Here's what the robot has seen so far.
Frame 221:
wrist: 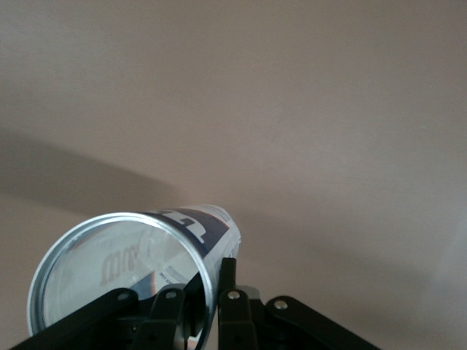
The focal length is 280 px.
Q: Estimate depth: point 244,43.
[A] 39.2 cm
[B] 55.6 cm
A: A
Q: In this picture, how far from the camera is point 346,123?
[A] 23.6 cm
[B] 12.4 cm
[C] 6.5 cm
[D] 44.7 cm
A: D
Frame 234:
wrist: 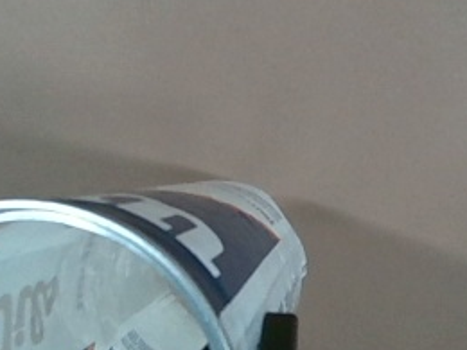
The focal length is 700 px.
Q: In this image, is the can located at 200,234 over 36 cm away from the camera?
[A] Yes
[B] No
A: B
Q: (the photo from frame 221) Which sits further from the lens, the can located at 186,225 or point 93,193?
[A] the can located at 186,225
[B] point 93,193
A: B
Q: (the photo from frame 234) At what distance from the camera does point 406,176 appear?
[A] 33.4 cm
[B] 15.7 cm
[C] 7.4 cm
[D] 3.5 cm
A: A
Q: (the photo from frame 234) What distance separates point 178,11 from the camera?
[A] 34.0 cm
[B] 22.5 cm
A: A
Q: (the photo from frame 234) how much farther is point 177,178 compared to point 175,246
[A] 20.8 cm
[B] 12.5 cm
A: A
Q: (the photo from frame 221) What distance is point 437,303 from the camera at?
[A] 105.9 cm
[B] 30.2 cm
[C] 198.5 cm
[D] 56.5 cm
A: D
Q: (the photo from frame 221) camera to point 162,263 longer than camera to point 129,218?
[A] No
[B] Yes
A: B
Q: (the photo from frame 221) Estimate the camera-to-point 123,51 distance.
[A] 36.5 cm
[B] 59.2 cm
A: A
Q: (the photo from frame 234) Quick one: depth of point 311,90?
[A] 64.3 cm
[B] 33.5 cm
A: B
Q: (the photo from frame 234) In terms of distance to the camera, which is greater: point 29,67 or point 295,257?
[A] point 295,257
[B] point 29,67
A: B
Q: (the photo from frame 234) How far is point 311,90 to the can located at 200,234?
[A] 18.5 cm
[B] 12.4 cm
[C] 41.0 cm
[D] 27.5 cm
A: A
